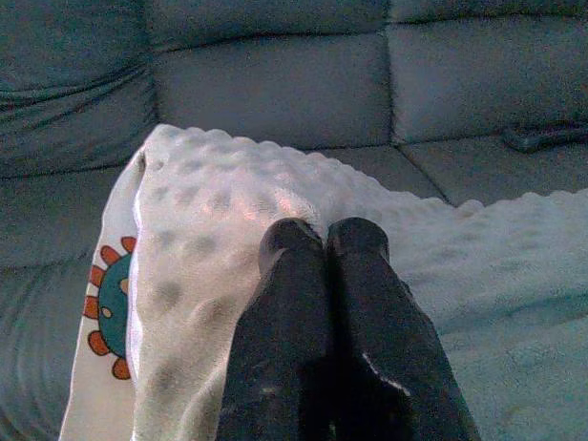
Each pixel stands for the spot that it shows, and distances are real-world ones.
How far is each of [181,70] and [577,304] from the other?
89.6 cm

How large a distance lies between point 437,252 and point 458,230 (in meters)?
0.030

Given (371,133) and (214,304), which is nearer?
(214,304)

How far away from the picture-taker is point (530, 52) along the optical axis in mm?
898

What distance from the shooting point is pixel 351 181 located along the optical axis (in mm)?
154

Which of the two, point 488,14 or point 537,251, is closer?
point 537,251

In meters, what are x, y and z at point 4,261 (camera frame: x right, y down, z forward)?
(-0.455, 0.064, 0.608)

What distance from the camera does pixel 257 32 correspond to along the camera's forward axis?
2.790 ft

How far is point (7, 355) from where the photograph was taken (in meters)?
0.477

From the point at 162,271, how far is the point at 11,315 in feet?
1.777

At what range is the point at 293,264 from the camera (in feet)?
0.247

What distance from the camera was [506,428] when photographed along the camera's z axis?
7.9cm

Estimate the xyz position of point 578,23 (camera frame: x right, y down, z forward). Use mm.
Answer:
(673, -466, 916)

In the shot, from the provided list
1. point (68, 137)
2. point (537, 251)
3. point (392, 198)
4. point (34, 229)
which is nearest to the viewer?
point (537, 251)

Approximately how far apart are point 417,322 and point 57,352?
54.4 centimetres

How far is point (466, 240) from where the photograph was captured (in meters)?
0.139

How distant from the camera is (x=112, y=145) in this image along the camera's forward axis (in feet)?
2.767

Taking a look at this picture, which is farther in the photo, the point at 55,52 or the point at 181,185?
the point at 55,52

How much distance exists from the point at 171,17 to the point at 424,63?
0.566m

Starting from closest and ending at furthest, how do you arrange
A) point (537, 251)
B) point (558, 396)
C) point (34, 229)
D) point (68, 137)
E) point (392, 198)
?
point (558, 396) < point (537, 251) < point (392, 198) < point (34, 229) < point (68, 137)

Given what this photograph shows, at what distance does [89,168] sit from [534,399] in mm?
918

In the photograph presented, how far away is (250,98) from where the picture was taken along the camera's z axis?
871mm

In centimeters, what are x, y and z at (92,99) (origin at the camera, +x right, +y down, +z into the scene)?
(-42.4, -25.3, 81.2)
